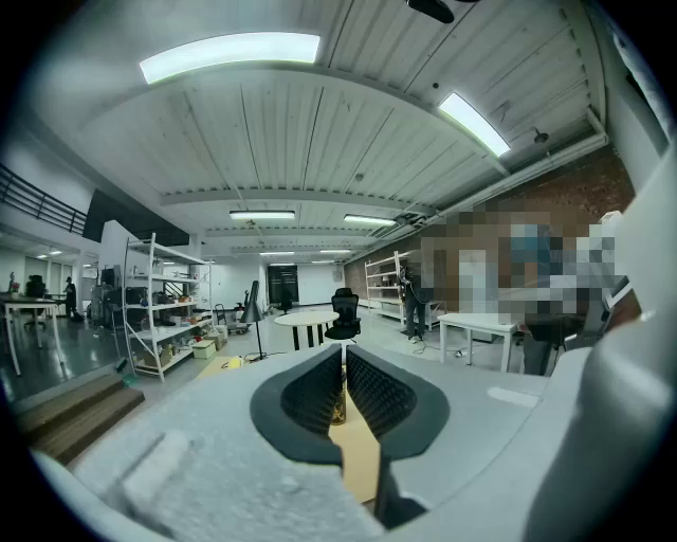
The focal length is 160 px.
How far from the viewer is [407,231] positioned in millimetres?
4216

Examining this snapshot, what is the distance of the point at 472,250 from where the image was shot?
8.831 ft

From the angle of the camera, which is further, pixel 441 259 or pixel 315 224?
pixel 315 224

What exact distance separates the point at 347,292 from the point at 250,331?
314.8 cm

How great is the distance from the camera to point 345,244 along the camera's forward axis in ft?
17.825

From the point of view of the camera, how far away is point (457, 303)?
304.7 centimetres

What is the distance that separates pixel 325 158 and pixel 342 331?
254.3cm

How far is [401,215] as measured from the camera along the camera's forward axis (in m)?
3.680

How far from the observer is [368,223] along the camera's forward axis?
4305 mm

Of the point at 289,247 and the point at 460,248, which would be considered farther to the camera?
the point at 289,247

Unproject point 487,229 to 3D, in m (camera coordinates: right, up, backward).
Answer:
(2.782, 0.760, -2.355)

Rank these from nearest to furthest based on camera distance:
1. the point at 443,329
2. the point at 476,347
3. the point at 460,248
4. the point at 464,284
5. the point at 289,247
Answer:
the point at 443,329 → the point at 476,347 → the point at 464,284 → the point at 460,248 → the point at 289,247

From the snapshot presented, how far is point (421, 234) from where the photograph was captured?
3.932m

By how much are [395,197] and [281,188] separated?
216.1 centimetres

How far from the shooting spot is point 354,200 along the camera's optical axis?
2.781 m

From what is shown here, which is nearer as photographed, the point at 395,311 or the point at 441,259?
the point at 441,259

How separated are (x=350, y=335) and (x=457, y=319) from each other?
1.502 metres

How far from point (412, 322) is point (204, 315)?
418.9 centimetres

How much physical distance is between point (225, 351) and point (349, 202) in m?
3.733

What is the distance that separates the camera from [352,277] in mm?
6291

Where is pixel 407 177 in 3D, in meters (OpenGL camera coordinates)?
(1.115, 1.523, -2.321)

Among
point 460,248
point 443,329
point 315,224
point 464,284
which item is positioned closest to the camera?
point 443,329

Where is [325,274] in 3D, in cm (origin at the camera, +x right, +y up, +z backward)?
(-54.4, -20.0, -572.1)
